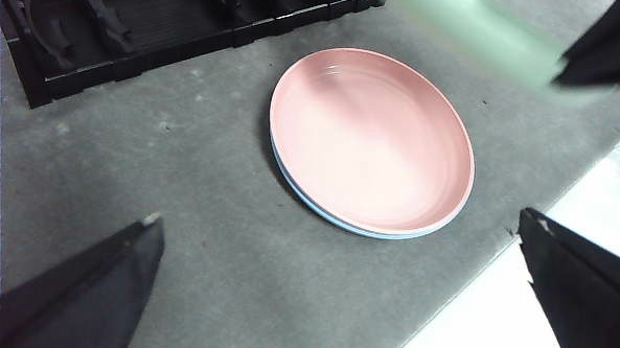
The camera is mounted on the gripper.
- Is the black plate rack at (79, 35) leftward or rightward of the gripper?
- left
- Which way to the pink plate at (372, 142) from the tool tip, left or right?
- right
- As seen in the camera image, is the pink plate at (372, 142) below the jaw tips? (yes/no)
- no
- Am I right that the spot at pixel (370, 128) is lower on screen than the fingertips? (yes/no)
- no
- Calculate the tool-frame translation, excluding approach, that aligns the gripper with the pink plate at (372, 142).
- right 29 mm; down 121 mm
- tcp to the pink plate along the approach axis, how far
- about 320 mm
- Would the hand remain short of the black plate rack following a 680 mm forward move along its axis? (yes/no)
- no
